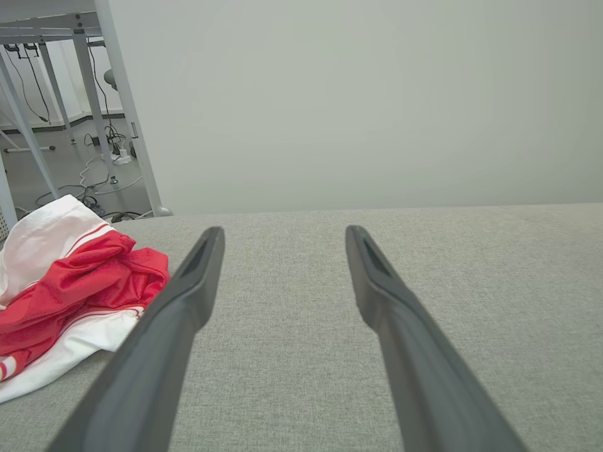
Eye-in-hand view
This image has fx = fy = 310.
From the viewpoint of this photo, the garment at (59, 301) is 0.24 m away.
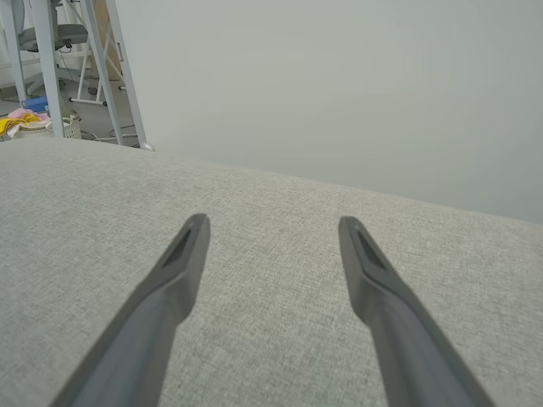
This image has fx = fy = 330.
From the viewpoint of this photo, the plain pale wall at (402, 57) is 0.41 m away.
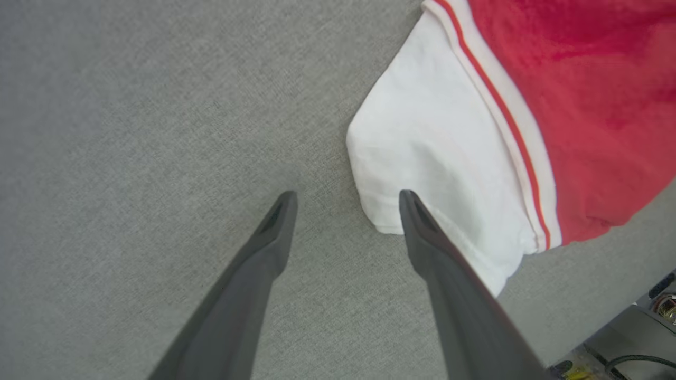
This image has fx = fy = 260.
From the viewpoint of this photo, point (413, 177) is 0.15 m away.
